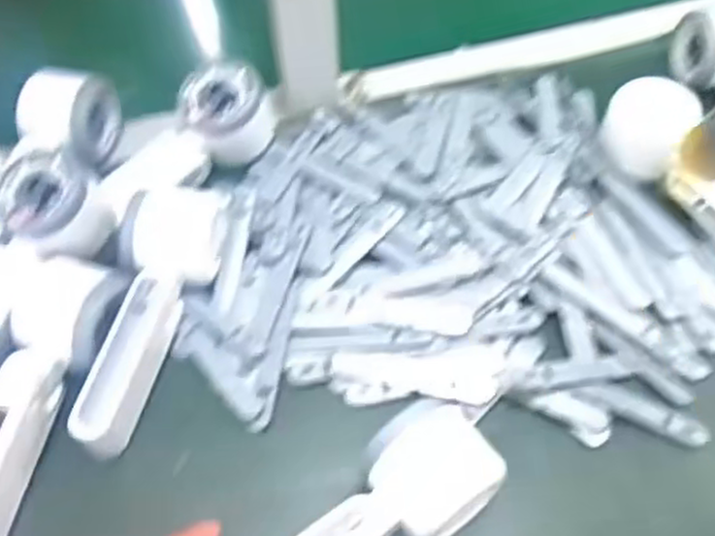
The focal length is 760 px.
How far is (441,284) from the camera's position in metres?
0.47

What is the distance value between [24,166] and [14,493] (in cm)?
19.1

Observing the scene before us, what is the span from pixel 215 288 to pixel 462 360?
6.42 inches

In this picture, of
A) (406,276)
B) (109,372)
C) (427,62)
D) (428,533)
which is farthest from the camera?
(427,62)

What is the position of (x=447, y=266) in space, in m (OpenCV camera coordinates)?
(0.057, -0.001, 0.482)

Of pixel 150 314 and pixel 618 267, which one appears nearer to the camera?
pixel 150 314

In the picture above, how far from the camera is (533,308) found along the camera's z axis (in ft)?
1.55

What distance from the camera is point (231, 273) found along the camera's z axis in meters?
0.50

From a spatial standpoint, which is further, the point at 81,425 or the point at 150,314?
the point at 150,314

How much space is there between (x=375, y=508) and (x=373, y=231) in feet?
0.60

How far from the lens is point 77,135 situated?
51.6cm

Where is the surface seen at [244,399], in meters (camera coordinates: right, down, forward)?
(-0.066, 0.077, 0.444)

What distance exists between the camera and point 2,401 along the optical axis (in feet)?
1.34

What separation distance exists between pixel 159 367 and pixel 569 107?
35.6 centimetres

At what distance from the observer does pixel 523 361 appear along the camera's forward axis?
457 millimetres

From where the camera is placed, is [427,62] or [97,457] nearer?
[97,457]

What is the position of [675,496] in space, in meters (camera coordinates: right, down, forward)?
(0.177, 0.127, 0.431)

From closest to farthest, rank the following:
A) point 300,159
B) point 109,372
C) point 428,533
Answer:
point 428,533 < point 109,372 < point 300,159

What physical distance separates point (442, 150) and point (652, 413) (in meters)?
0.22

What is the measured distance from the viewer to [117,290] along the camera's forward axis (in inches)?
17.41

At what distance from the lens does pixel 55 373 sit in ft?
1.40

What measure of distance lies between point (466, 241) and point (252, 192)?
149 millimetres

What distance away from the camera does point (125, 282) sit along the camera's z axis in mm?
447
